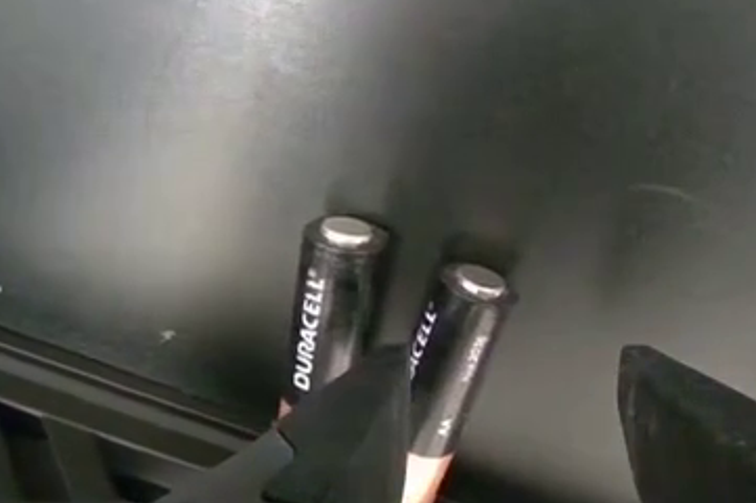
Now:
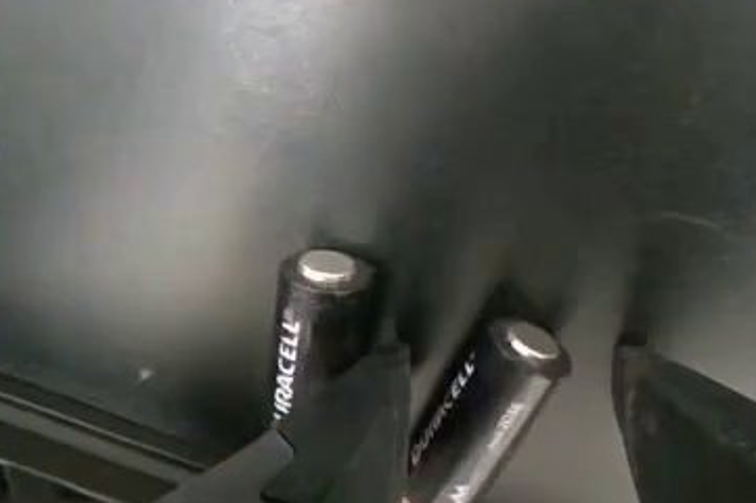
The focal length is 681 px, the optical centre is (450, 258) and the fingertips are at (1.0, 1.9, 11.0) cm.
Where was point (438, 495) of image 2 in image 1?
[422, 430]
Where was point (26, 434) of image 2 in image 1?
[54, 392]
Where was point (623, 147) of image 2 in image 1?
[607, 127]
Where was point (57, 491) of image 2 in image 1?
[93, 440]
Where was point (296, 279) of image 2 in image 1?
[320, 241]
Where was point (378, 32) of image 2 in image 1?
[385, 22]
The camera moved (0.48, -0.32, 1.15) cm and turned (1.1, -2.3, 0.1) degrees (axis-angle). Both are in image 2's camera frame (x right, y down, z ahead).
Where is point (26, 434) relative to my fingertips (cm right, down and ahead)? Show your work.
In image 1: (54, 392)
Lens distortion: small
Without the rotation = (54, 392) rotated by (-1.1, 2.3, -0.1) degrees = (89, 403)
Disparity in x = 89 - 26 = 63 px
Pixels from centre = 89 - 450 = -361 px
Depth = (focal length * move right - pixels from centre * move ahead) / disparity = (681 * 0.48 - (-361) * 1.15) / 63 = (326.88 - (-415.15)) / 63 = 742.03 / 63 = 11.8 cm
Right of the camera = (x - centre x) * depth / focal length = (26 - 450) * 11.8 / 681 = -7.3 cm
Down from the camera = (y - centre y) * depth / focal length = (434 - 258) * 11.8 / 681 = 3.0 cm
From the fingertips = (right, down, depth) - fingertips = (-7.3, 3.0, 11.8) - (1.0, 1.9, 11.0) = (-8.3, 1.1, 0.8) cm
Would the fingertips close on that exact spot? no
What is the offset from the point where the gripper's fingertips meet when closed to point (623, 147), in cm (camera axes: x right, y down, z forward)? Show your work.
In image 1: (607, 127)
Lens distortion: small, but the parallax is too slight for a reliable depth
Estimated depth: about 9.4 cm
Right of the camera = (x - centre x) * depth / focal length = (623 - 450) * 9.4 / 681 = 2.4 cm
Down from the camera = (y - centre y) * depth / focal length = (147 - 258) * 9.4 / 681 = -1.5 cm
From the fingertips = (right, down, depth) - fingertips = (2.4, -1.5, 9.4) - (1.0, 1.9, 11.0) = (1.4, -3.4, -1.6) cm
Would the fingertips close on that exact spot? no
